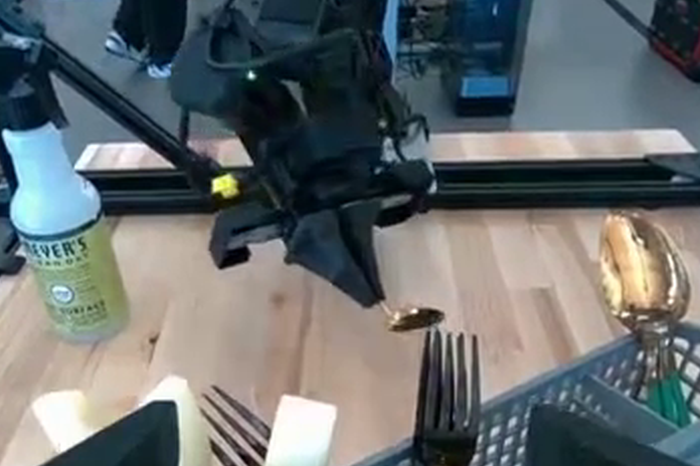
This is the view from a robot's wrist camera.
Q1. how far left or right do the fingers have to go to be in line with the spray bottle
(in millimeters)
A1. 191 to the left

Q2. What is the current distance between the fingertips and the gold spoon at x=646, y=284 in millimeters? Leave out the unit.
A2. 300

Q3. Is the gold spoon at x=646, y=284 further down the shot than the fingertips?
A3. no

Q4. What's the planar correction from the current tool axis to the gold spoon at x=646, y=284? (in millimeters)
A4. 177 to the right, then 50 down

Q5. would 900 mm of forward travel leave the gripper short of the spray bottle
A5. no

